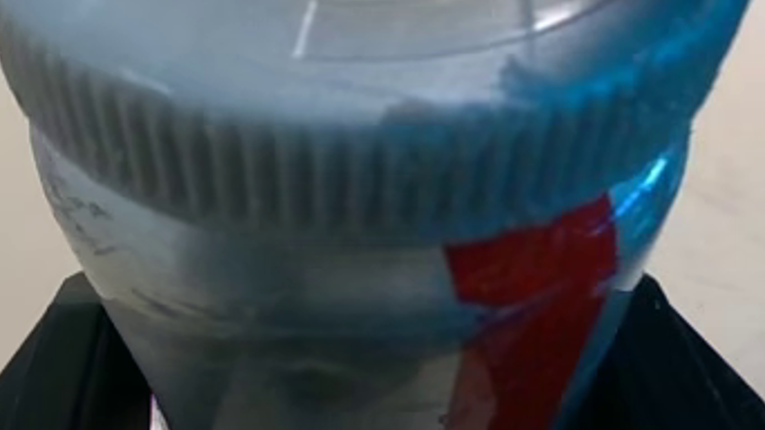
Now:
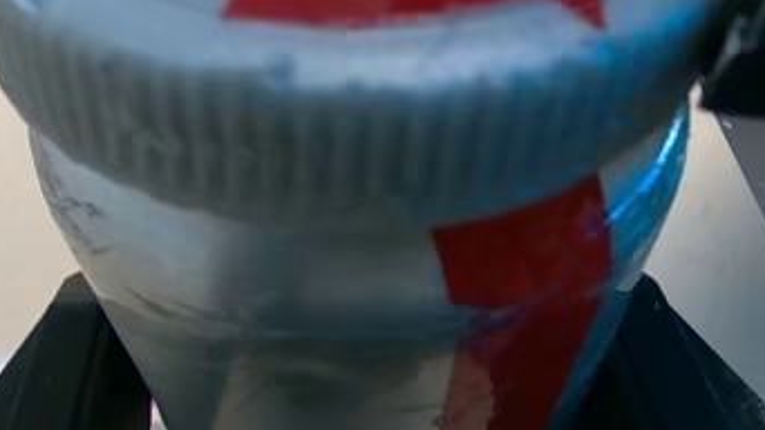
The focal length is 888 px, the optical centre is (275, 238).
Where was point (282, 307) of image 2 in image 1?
on the gripper
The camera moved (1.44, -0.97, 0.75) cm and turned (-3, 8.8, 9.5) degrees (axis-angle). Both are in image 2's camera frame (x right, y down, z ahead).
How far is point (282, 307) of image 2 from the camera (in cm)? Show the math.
In image 1: it moves with the camera, so can't triangulate
Depth ≈ 6.5 cm
